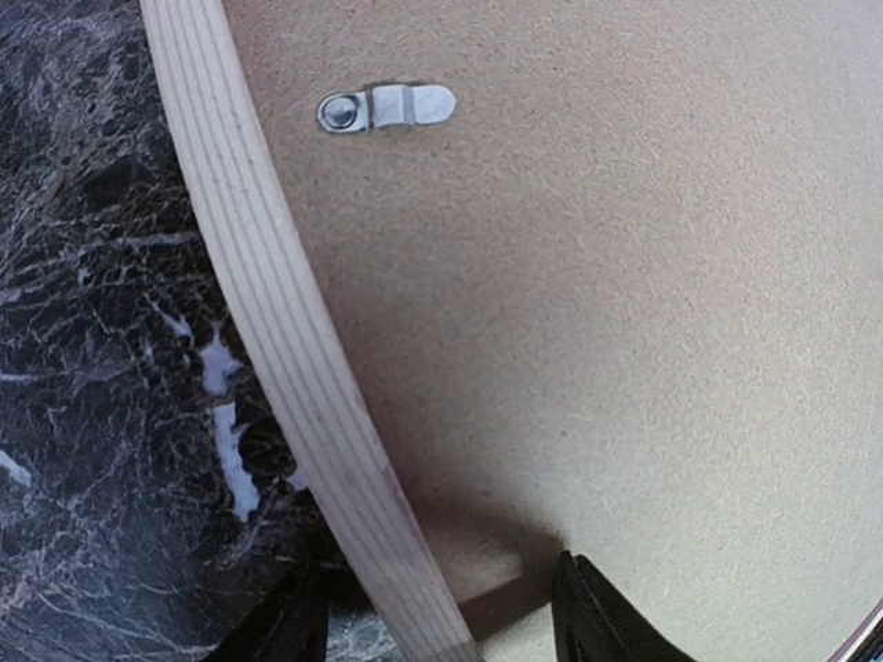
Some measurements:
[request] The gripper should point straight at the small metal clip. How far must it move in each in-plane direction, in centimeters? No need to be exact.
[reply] left: 1 centimetre, up: 9 centimetres
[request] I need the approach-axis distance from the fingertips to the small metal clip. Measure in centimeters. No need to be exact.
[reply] approximately 4 centimetres
